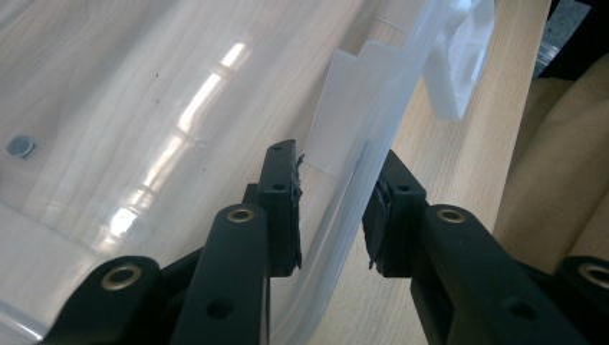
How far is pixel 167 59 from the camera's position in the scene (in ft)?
0.617

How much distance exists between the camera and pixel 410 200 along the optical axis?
0.265 feet

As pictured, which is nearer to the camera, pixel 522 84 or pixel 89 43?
pixel 89 43

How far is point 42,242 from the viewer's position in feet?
0.488

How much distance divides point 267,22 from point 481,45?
0.129 metres

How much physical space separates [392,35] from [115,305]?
223 mm

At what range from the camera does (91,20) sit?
190 millimetres

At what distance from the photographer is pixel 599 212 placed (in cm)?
15.6

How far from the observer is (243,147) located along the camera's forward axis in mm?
176

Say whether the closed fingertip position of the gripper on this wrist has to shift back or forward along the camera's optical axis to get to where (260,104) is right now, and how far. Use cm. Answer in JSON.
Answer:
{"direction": "forward", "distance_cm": 7.8}

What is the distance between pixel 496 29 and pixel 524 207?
13.4 centimetres

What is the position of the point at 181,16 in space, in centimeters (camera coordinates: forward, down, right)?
(19.9, -10.0, -7.9)

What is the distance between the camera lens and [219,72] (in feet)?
0.621

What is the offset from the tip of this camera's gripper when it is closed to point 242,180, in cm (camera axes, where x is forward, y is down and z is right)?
(6.2, 0.9, -3.9)

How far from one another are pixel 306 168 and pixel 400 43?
115 mm

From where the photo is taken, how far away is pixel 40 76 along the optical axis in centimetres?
17.5

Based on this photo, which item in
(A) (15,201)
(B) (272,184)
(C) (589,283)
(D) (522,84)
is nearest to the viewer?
(C) (589,283)

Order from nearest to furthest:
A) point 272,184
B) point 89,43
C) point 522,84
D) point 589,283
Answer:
point 589,283 < point 272,184 < point 89,43 < point 522,84

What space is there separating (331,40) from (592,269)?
186 millimetres

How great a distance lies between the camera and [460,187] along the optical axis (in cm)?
18.5

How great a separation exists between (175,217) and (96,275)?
104mm

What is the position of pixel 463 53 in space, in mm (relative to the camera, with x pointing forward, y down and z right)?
(142, -55, 73)

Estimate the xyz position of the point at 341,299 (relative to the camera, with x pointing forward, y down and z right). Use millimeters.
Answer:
(157, 64, 18)

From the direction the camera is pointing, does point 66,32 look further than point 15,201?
Yes

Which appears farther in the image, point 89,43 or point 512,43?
point 512,43

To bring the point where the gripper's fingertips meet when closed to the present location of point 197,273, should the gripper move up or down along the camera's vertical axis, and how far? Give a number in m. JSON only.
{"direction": "down", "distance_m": 0.024}

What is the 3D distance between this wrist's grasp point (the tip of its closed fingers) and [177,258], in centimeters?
9.4
